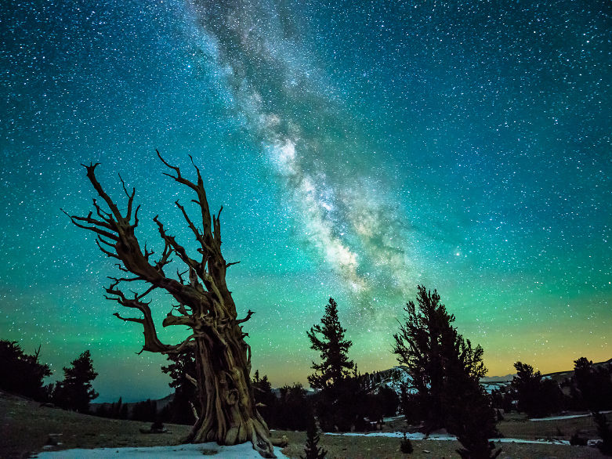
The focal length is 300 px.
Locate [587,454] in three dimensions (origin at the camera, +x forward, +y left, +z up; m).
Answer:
(10.01, -9.20, -7.44)

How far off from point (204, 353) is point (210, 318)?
3.95 ft

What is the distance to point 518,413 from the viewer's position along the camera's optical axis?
3044 cm

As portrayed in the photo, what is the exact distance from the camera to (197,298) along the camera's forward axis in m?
10.1

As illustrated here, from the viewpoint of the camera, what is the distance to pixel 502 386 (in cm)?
5900

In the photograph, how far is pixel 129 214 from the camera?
920 cm

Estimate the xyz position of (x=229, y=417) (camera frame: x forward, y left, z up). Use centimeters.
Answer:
(936, 243, -593)

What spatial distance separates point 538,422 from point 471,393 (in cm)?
1307

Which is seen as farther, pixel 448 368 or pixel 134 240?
pixel 448 368

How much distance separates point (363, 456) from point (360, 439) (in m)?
6.14

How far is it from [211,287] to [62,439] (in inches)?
231

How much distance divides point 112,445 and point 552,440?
671 inches

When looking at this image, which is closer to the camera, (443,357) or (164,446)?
(164,446)

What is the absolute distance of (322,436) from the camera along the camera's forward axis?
58.9 ft

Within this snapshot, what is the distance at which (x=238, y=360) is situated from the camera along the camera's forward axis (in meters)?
10.4

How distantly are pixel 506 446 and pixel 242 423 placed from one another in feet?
34.8

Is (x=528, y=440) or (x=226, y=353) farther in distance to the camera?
(x=528, y=440)

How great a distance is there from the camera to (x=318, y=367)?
25329 millimetres

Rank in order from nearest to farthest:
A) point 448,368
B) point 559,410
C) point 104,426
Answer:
point 104,426
point 448,368
point 559,410

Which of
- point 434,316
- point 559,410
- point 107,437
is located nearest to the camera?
point 107,437

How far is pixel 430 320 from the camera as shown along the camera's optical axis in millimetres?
20456

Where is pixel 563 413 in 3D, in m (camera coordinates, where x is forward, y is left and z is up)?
(25.35, -21.29, -15.42)

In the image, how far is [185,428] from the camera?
55.6 ft
